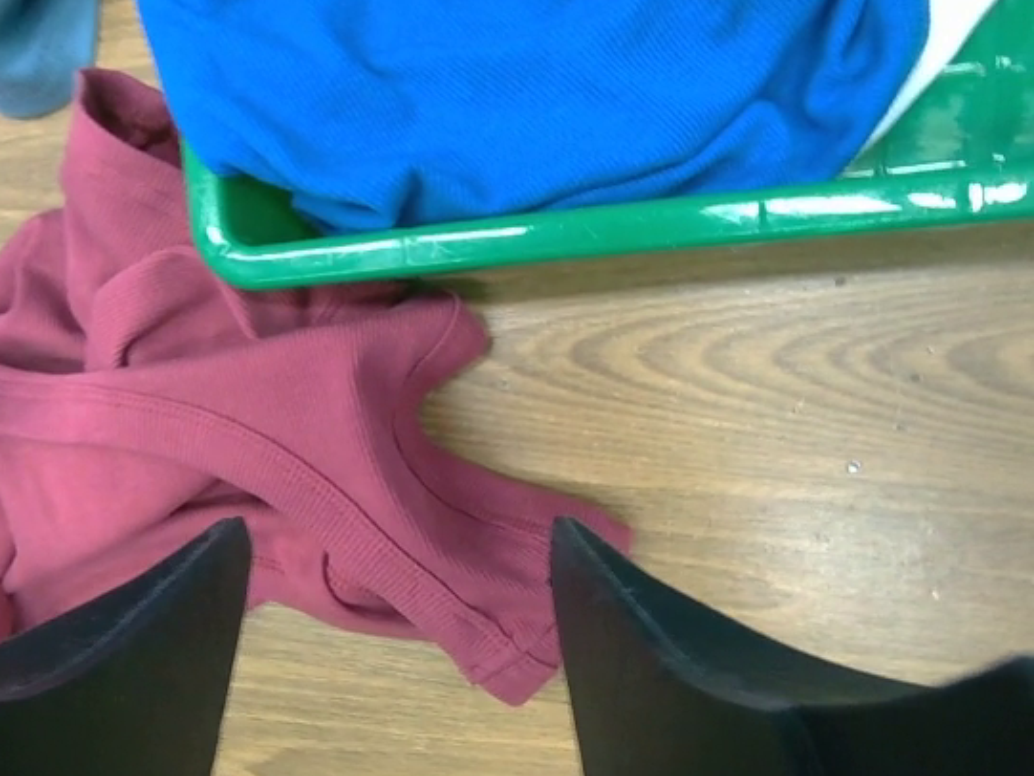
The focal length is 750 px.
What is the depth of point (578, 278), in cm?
24.1
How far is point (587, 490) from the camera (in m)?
0.250
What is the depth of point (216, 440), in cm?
22.3
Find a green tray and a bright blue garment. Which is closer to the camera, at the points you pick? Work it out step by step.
Green tray: pixel (981, 184), depth ≈ 15.5 cm
Bright blue garment: pixel (408, 100), depth ≈ 19.6 cm
Comparison: 15.5 < 19.6
Closer: green tray
